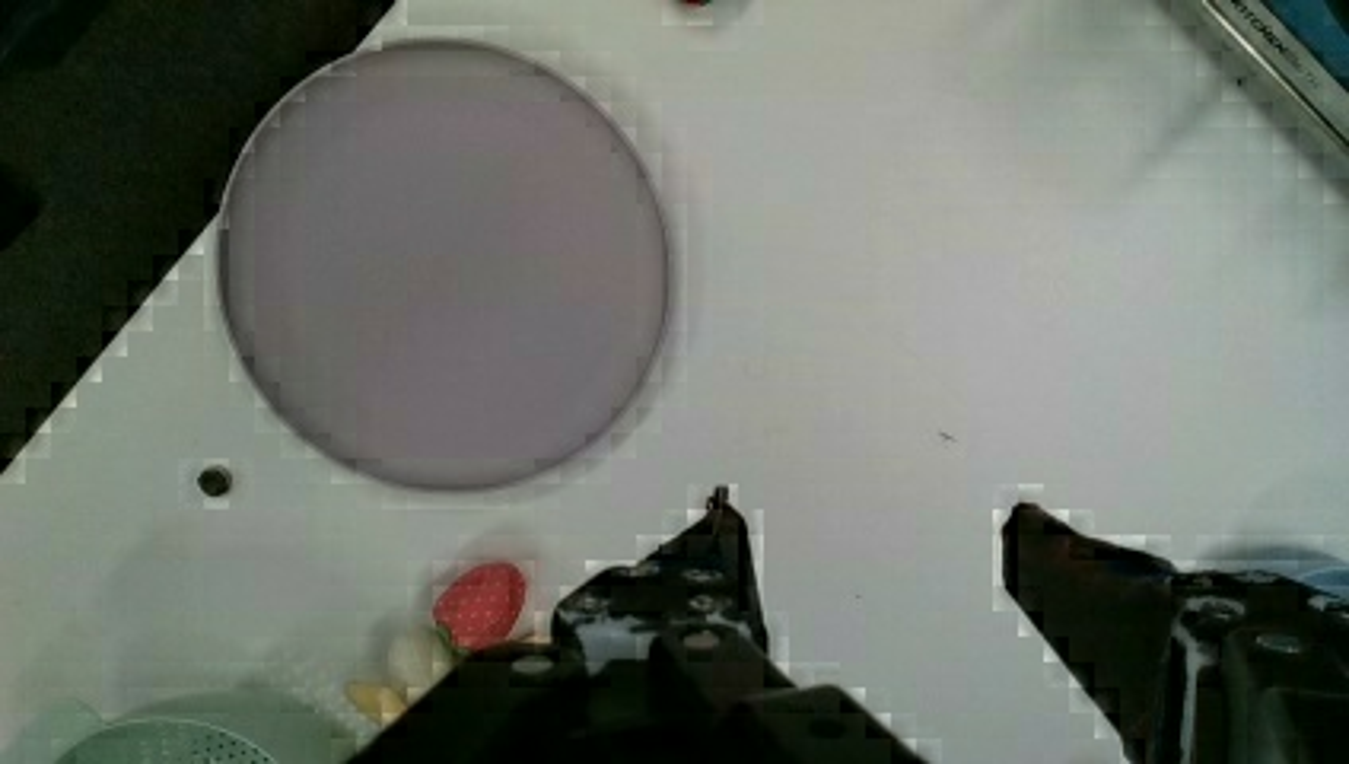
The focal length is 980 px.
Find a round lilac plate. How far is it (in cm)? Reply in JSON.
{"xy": [443, 265], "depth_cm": 48.5}
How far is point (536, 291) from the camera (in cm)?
48.8
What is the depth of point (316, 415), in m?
0.484
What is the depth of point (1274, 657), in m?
0.109
